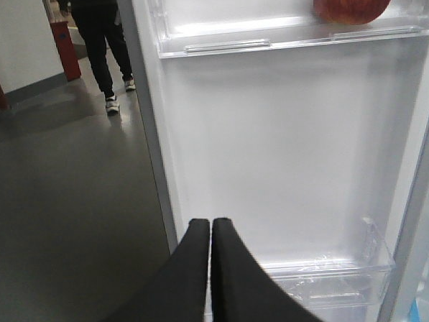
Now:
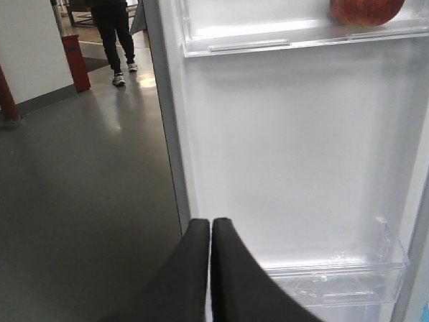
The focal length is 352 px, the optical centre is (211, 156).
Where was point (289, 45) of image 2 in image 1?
[270, 46]
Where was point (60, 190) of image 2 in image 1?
[51, 181]
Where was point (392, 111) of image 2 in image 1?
[379, 111]
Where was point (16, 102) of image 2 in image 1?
[4, 91]
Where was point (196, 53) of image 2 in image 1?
[171, 54]
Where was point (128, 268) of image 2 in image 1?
[120, 261]
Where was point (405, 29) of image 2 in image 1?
[392, 28]
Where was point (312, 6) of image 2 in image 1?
[295, 4]
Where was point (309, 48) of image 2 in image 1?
[293, 47]
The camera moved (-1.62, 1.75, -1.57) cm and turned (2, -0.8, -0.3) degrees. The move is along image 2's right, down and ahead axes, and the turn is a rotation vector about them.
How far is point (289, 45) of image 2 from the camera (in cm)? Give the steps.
Same point in image 1: (270, 46)
Lens distortion: small
With the camera's turn undone = (270, 46) rotated by (-2, 0.8, 0.3) degrees = (275, 59)
Disparity in x = 275 − 289 = -14 px
Pixels from centre = 275 − 211 = 64 px
Depth = (focal length × move right − pixels from centre × move ahead) ÷ disparity = (352 × (-1.62) − 64 × (-1.57)) ÷ (-14) = (-570.24 − (-100.48)) ÷ (-14) = -469.76 ÷ (-14) = 33.6 cm
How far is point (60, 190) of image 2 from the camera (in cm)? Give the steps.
Same point in image 1: (51, 181)
Lens distortion: small
With the camera's turn undone = (51, 181) rotated by (-2, 0.8, 0.3) degrees = (56, 192)
Disparity in x = 56 − 60 = -4 px, too small to triangulate
Estimated depth ≈ 209.7 cm
